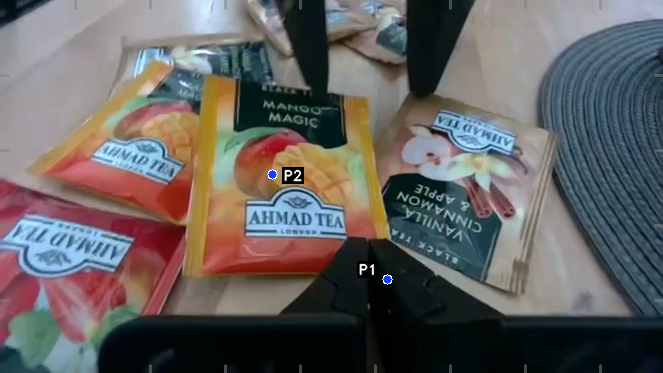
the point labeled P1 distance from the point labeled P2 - 0.054 m.
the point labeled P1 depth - 0.077 m.
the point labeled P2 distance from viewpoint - 0.111 m.
